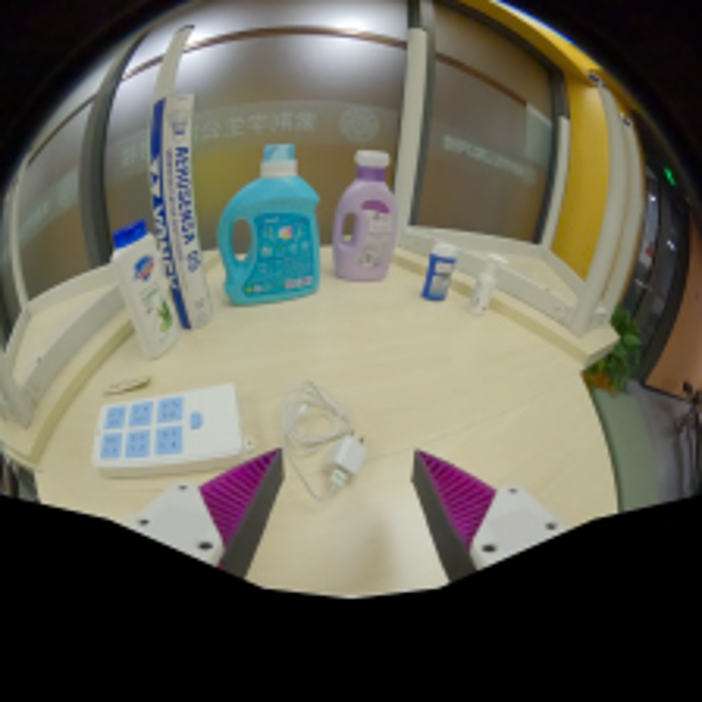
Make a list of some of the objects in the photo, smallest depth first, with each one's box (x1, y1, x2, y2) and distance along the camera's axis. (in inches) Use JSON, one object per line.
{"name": "white power strip", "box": [91, 382, 244, 476], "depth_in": 9.4}
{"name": "white charger with cable", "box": [282, 382, 367, 501], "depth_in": 9.6}
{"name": "white bottle with blue cap", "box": [110, 219, 179, 357], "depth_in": 10.3}
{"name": "blue and white box", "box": [150, 94, 213, 329], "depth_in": 12.4}
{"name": "blue detergent bottle", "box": [216, 144, 320, 304], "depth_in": 17.4}
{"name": "small blue bottle", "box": [423, 241, 458, 301], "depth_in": 18.7}
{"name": "white pump bottle", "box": [467, 254, 508, 317], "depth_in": 19.3}
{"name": "purple detergent bottle", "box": [332, 150, 398, 282], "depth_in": 20.9}

